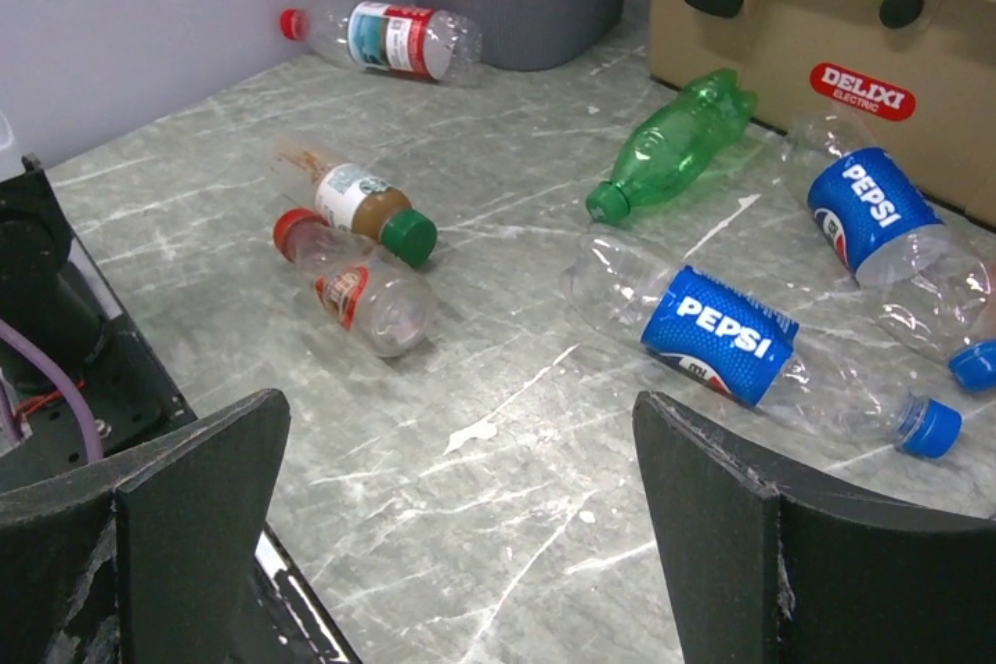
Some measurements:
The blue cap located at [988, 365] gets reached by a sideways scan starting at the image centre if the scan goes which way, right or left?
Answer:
right
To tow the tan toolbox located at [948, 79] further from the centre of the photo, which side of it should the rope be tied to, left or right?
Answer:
right
